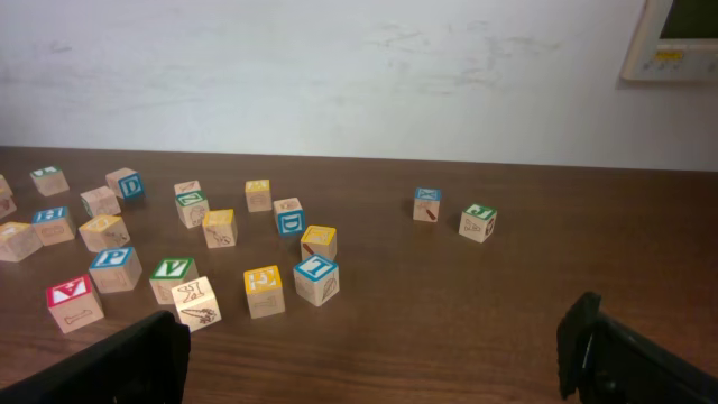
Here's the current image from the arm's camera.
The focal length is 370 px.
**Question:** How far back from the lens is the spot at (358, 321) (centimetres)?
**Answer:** Close to 32 cm.

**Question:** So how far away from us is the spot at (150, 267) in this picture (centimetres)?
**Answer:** Depth: 38 cm.

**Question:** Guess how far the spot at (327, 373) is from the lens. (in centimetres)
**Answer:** Roughly 27 cm.

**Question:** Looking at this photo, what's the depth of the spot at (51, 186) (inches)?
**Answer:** Roughly 21 in.

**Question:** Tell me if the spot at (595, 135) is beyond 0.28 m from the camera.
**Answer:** yes

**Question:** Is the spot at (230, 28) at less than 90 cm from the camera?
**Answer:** yes

